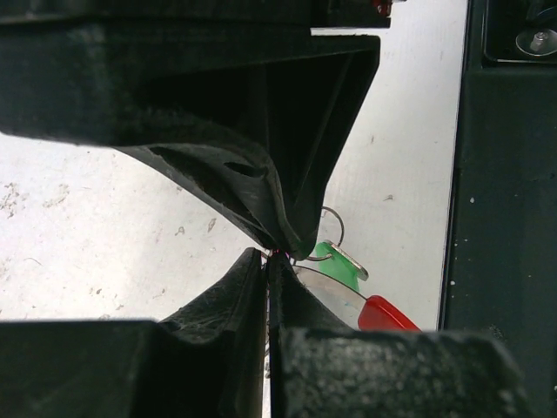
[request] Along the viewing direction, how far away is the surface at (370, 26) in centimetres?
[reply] Around 8.9 centimetres
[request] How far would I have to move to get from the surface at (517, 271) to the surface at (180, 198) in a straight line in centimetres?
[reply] Around 22.9 centimetres
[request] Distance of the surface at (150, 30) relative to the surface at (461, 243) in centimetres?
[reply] Around 23.2 centimetres
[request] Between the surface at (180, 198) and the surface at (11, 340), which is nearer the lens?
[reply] The surface at (11, 340)
